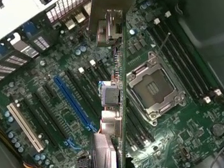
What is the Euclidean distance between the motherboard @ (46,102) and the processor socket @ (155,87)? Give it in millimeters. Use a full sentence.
A straight line from the motherboard @ (46,102) to the processor socket @ (155,87) would be 172 millimeters long.
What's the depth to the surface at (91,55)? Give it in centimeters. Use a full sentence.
Seen from the camera, the surface at (91,55) lies at a depth of 39.2 centimeters.
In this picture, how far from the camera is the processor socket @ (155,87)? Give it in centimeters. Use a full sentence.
The processor socket @ (155,87) appears at a camera distance of 40.3 centimeters.
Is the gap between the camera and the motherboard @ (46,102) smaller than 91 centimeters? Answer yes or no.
Yes
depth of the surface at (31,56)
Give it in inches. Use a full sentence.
The surface at (31,56) appears at a camera distance of 14.4 inches.
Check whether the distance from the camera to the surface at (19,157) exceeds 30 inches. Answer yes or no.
No
